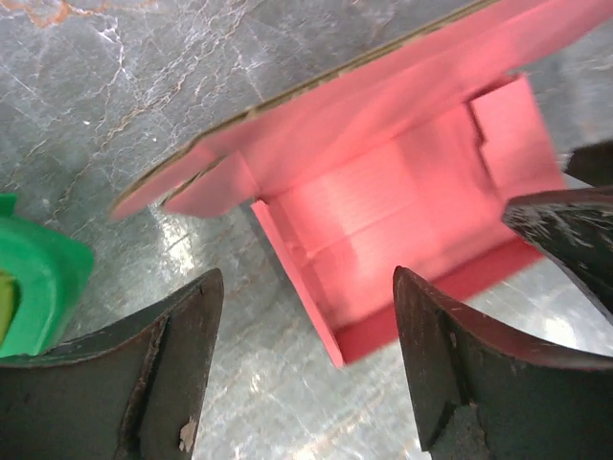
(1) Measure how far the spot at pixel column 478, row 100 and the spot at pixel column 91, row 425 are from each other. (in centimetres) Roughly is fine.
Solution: About 18 centimetres.
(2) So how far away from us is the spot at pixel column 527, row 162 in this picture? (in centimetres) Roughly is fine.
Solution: Somewhere near 17 centimetres.
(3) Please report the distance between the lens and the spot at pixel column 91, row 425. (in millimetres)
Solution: It's 61 millimetres away.
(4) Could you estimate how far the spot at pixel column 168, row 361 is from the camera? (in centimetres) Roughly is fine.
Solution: 9 centimetres.
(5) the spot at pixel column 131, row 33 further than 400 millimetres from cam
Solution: No
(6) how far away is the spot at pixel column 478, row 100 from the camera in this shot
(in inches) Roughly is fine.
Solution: The spot at pixel column 478, row 100 sits about 7 inches away.
